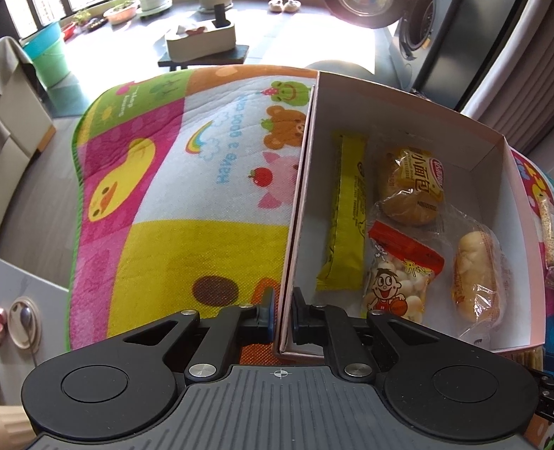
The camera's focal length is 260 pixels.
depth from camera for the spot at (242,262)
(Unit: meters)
The depth is 0.184 meters.

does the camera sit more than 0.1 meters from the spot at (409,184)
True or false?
true

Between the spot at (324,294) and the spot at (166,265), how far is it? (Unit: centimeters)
They're about 11.5 centimeters apart.

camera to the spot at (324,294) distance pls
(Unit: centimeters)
The spot at (324,294) sits about 17.4 centimeters away.

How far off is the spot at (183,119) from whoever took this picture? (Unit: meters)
The camera is 0.292 meters from the spot at (183,119).

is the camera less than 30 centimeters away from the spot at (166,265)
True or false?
true

